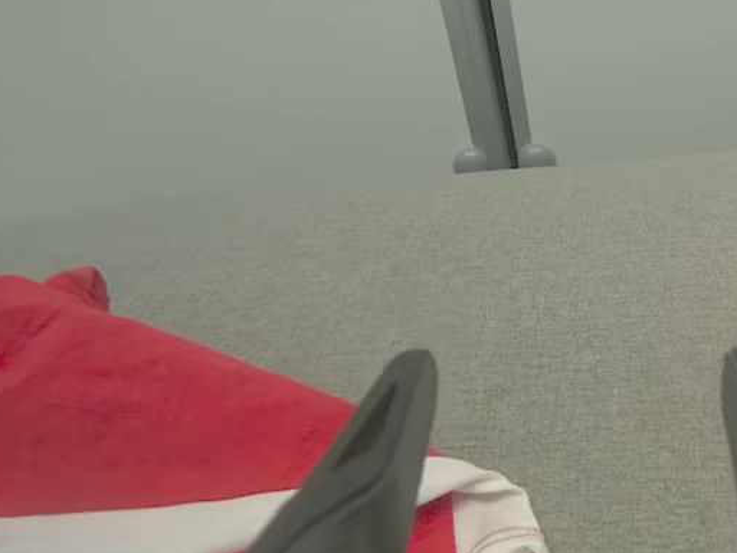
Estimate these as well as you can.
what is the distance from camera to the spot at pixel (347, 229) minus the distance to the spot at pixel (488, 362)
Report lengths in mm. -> 139 millimetres
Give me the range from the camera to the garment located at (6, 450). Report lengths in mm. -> 249 millimetres
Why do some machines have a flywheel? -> A flywheel stores rotational energy and helps keep the machine turning at a steady speed.
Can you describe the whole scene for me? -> A piece of red and white fabric lies on a grey textured surface, partly hidden by a dark gripper finger. Behind the surface is a plain pale grey panel or wall, with a grey metal-looking upright that has two rounded knobs at its base.
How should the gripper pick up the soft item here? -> Pinch a raised fold or an edge of the cloth gently, without catching the surface underneath.
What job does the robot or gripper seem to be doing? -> Probably handling or folding cloth.
